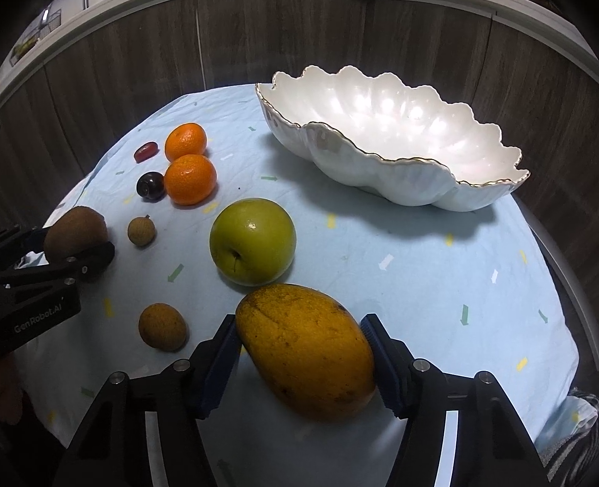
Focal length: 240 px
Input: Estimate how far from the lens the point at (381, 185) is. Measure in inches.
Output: Maybe 5.7 in.
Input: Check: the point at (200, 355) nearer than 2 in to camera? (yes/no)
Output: No
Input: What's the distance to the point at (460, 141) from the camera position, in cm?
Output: It's 23.7 cm away.
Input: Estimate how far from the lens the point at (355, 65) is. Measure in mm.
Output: 557 mm.
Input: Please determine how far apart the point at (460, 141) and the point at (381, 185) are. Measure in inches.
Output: ~8.0 in
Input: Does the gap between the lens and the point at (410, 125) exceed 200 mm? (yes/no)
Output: Yes
